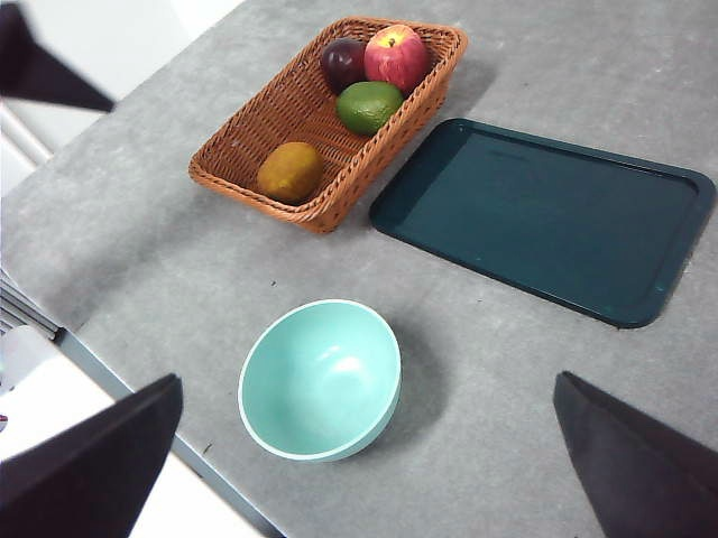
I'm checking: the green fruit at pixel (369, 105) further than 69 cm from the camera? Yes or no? no
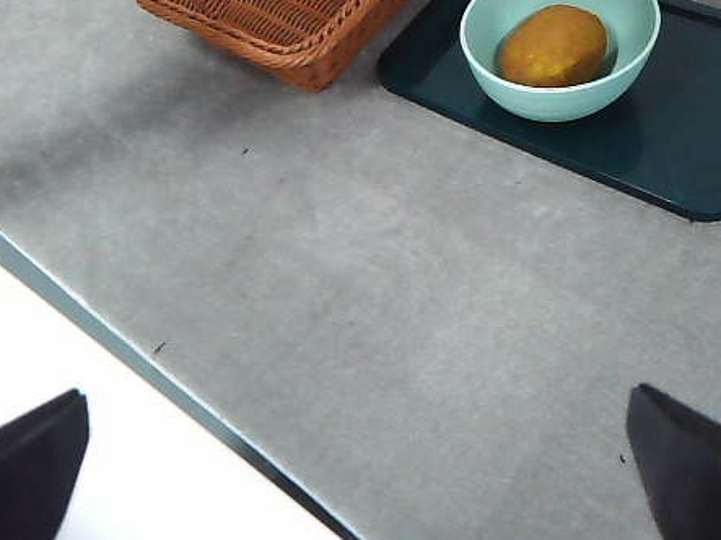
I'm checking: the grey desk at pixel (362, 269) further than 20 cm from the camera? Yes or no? yes
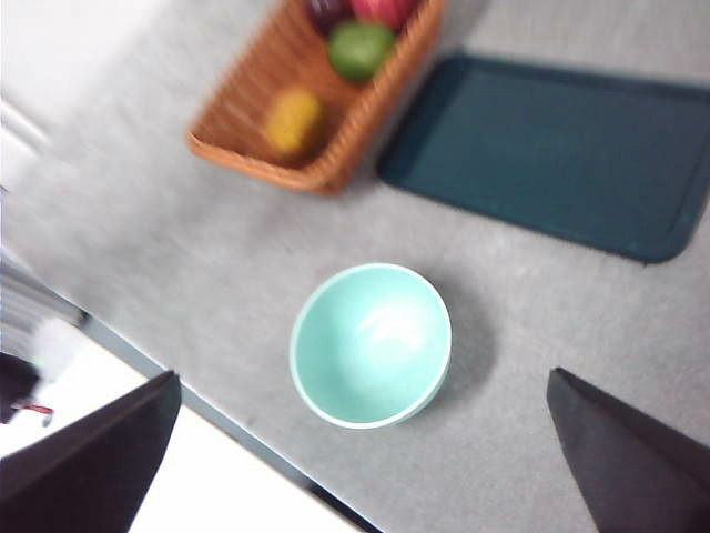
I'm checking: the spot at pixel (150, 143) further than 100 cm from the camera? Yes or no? no
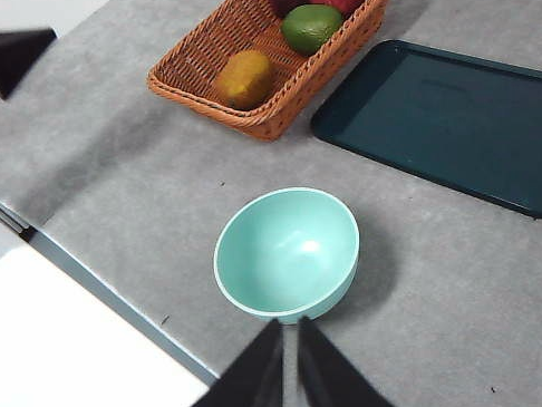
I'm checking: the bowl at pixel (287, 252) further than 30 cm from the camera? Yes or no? yes
